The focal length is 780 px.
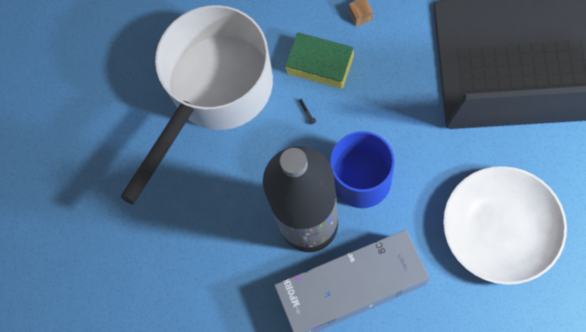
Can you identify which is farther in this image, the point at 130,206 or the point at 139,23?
the point at 139,23

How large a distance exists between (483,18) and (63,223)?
2.409 feet

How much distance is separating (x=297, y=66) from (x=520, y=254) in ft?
1.44

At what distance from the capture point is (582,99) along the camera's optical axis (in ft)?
3.41

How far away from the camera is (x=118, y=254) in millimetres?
1186

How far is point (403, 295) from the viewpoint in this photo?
3.725 ft

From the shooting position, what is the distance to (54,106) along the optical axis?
1269 mm

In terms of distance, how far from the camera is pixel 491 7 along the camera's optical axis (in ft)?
4.10

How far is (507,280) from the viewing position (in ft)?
3.61

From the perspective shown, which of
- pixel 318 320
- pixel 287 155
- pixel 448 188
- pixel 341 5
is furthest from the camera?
pixel 341 5

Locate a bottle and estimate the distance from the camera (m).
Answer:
(302, 197), 0.923 m

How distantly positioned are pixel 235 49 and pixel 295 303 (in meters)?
0.43

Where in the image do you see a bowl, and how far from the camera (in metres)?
(505, 225), 1.151 metres

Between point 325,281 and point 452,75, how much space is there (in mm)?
388

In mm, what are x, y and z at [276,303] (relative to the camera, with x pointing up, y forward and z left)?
(-202, 1146, 25)

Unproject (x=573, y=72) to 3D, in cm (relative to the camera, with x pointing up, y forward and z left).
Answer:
(14.4, 120.5, -43.2)

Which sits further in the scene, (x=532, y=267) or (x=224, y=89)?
(x=224, y=89)

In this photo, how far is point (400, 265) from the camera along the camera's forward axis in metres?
1.08

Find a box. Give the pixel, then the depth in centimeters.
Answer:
(352, 283), 108.2 centimeters

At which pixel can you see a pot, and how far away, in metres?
(208, 76), 1.260 metres

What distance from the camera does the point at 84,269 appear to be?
1.18 meters
